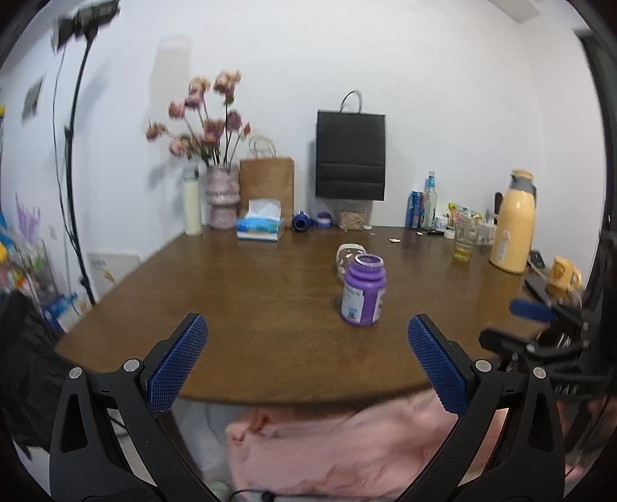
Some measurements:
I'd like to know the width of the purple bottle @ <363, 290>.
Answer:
5.9 cm
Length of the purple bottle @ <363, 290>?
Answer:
10.6 cm
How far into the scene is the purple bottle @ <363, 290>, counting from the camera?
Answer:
31.8 cm
